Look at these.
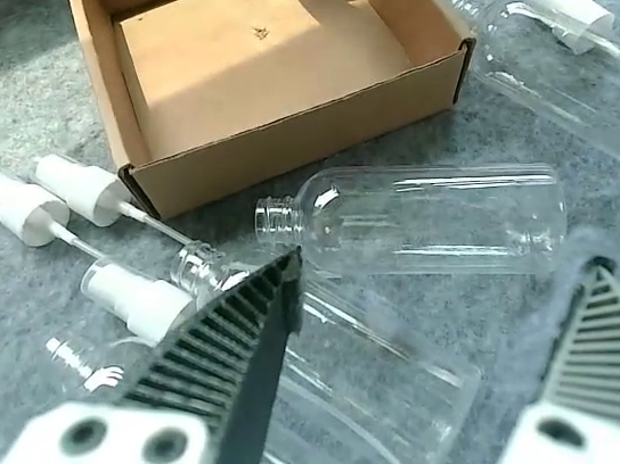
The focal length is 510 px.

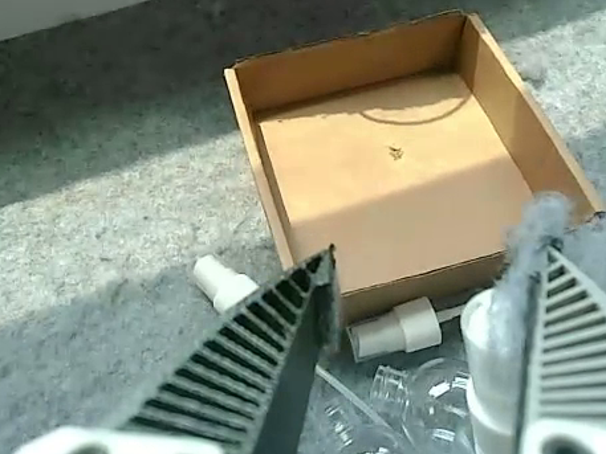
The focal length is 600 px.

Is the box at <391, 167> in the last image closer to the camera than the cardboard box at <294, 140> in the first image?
No

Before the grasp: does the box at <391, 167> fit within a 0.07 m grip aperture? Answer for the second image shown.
No

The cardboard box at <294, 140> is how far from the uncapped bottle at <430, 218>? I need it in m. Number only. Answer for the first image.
0.067

